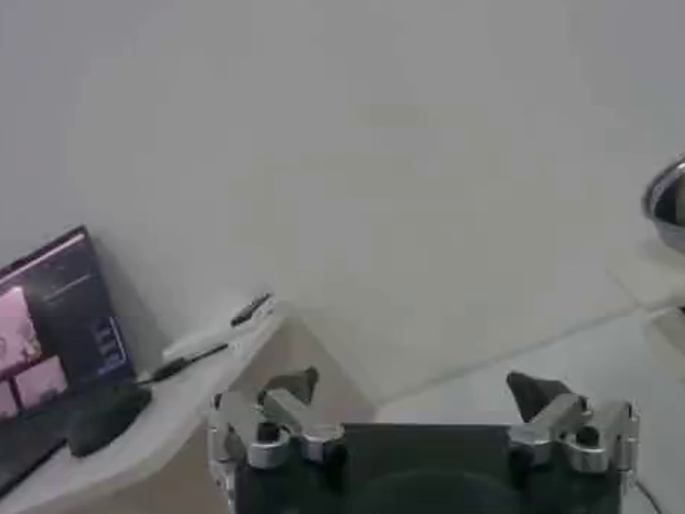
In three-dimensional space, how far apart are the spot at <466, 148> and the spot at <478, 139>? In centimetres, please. 1.9 cm.
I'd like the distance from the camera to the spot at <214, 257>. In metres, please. 0.775 m.
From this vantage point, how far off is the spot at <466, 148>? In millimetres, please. 622 mm.
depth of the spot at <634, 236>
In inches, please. 23.3 in.
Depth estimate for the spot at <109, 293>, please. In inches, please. 33.2 in.
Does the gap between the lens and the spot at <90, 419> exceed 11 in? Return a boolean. True
